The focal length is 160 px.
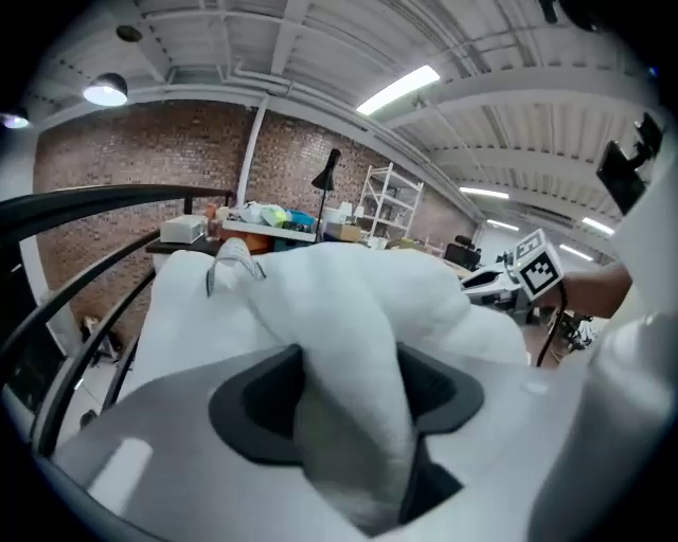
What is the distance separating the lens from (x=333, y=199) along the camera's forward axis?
2862 millimetres

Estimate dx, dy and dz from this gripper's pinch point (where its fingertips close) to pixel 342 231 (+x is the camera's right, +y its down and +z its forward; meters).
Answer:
(-0.011, -0.236, 0.696)

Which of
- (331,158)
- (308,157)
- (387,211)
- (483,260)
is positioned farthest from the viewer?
(483,260)

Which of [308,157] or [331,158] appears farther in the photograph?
[308,157]

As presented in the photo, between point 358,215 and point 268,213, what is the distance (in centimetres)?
209.9

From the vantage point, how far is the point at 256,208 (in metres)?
0.64

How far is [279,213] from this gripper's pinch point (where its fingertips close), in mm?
696

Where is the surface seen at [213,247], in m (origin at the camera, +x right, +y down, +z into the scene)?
(-0.529, -0.081, 0.546)

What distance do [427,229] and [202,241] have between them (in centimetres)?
490.4

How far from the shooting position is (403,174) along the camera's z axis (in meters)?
3.26

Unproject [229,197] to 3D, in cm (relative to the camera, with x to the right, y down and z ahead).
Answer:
(-172.0, -105.2, 200.9)

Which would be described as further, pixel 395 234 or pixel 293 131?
pixel 395 234

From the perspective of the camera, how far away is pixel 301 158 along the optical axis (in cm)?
233.1

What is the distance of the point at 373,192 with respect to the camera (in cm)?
271.9

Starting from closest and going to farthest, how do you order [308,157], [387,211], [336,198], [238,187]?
[238,187], [308,157], [336,198], [387,211]

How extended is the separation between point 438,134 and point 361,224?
2.38m

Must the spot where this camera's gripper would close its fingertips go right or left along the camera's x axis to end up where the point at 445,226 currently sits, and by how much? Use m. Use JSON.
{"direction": "right", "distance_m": 3.303}

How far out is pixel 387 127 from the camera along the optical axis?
7.097ft

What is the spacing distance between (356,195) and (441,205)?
9.593ft

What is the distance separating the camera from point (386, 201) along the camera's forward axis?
10.357ft

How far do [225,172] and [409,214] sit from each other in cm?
370.8

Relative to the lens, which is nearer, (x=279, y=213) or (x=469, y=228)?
(x=279, y=213)

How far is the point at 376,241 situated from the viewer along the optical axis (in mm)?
1196

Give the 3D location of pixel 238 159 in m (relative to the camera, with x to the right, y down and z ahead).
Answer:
(-1.610, -1.664, 1.935)

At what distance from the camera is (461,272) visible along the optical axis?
1495mm

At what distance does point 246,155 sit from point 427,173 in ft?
13.04
